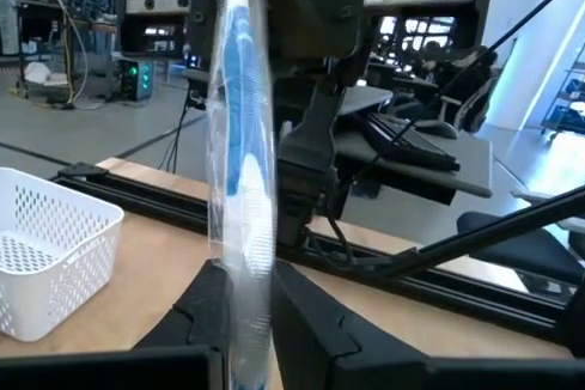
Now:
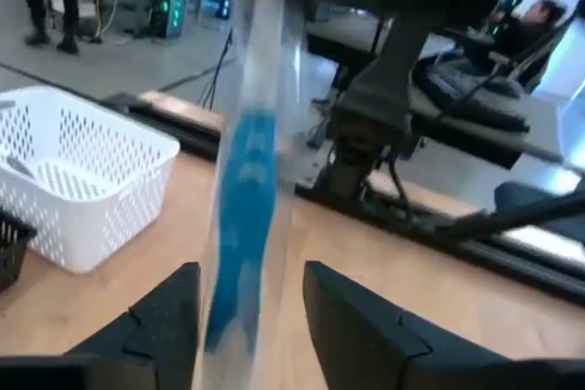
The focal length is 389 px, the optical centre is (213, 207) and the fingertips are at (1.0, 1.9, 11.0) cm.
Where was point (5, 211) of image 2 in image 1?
out of view
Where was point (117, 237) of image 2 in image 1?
[67, 303]
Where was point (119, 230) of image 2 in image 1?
[68, 296]
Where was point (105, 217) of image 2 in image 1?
[51, 285]
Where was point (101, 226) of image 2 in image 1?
[48, 295]
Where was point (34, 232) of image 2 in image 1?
out of view
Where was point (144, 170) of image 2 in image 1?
[92, 237]
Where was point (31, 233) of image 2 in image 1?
out of view
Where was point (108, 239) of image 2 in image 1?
[57, 306]
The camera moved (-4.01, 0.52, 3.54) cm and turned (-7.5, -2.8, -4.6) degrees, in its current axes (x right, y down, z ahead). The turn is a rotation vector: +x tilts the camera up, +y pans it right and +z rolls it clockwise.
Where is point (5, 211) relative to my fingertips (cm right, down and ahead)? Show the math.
Same point in image 1: out of view, so can't triangulate
Estimated depth ≈ 30.2 cm
Right of the camera ≈ -16.3 cm
Down from the camera ≈ 0.3 cm
From the fingertips = (right, down, depth) - fingertips = (-16.3, 0.3, 30.2) - (1.0, 1.9, 11.0) = (-17.3, -1.6, 19.2) cm
Between the fingers? no
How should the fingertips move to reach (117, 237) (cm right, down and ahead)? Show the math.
Same point in image 1: (67, 303)
Lens distortion: small
With the camera's turn undone = (67, 303) rotated by (7.5, 2.8, 4.6) degrees = (86, 239)
Shift in x = 86 - 117 = -31 px
Pixels from centre = 86 - 213 = -127 px
Depth = (focal length × move right - pixels from centre × move ahead) / shift = (389 × (-4.01) - (-127) × 3.54) / (-31) = (-1559.89 - (-449.58)) / (-31) = -1110.31 / (-31) = 35.8 cm
Right of the camera = (x - centre x) × depth / focal length = (117 - 213) × 35.8 / 389 = -8.8 cm
Down from the camera = (y - centre y) × depth / focal length = (237 - 207) × 35.8 / 389 = 2.8 cm
From the fingertips = (right, down, depth) - fingertips = (-8.8, 2.8, 35.8) - (1.0, 1.9, 11.0) = (-9.8, 0.9, 24.8) cm
Between the fingers? no
